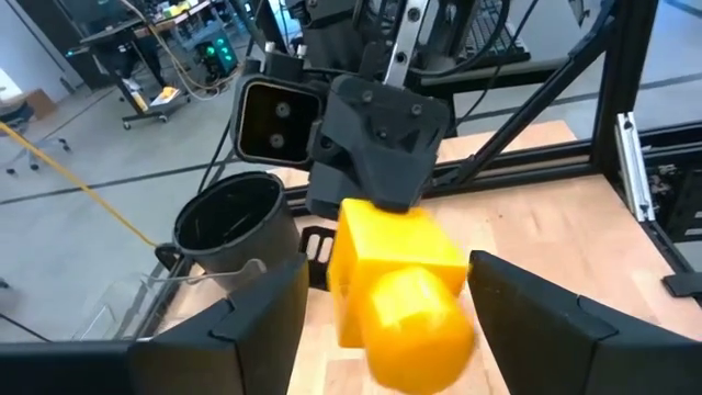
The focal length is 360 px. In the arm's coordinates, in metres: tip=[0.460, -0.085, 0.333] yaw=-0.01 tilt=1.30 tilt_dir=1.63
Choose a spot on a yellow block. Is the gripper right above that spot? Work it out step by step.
Yellow block: at (395, 274)
Going straight down, the gripper lands at: (386, 263)
Gap right in the image ≈ 0.002 m
Gap up in the image ≈ -0.011 m
Image right, in the arm's axes = (cos(yaw), sin(yaw)) = (cos(-0.01), sin(-0.01)) = (1.000, -0.010)
Image up, in the arm's axes = (-sin(yaw), cos(yaw)) = (0.010, 1.000)
Move = gap right × image right + gap up × image up = 0.002 × (1.000, -0.010) + (-0.011) × (0.010, 1.000) = (0.002, -0.011) m
Target = tip + move = (0.460, -0.085) + (0.002, -0.011) = (0.462, -0.096) m
Length of the move = √(0.002² + (-0.011)²) = 0.011 m
Lined up (within 0.02 m)? 0.011 < 0.02, so yes
